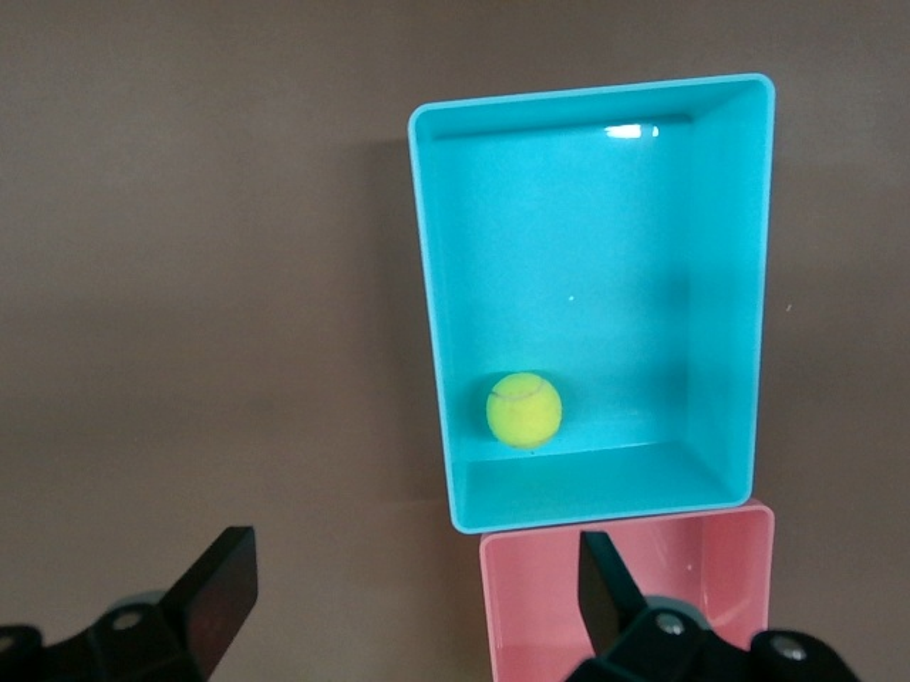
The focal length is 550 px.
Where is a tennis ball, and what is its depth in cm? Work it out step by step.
Pixel: (523, 409)
Endpoints: (524, 372), (524, 449)
Span in pixels = 449 − 372 = 77 px
Physical span ≈ 6.6 cm
Distance = focal length × physical span ÷ span in pixels = 550 × 6.6 ÷ 77 = 47.1 cm
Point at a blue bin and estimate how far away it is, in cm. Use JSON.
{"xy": [597, 256], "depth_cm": 48.7}
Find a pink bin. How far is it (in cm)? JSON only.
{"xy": [541, 611], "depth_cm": 57.0}
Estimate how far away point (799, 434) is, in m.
0.53
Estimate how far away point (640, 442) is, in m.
0.53
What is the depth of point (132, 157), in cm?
45.7
